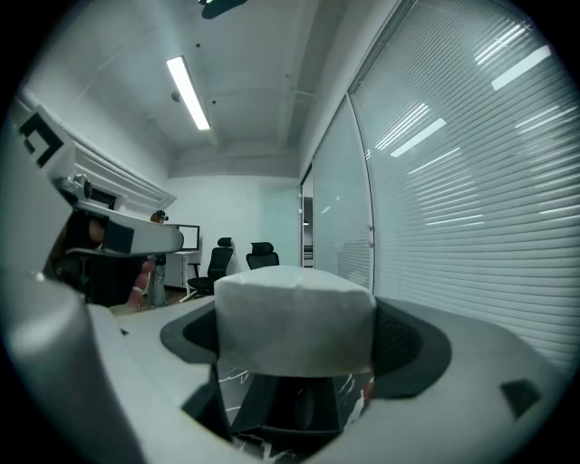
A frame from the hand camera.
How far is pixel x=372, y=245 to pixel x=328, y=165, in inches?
41.5 in.
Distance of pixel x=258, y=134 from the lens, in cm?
281.1 cm.
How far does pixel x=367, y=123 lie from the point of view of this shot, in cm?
71.5 cm.
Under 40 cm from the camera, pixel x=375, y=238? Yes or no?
No.
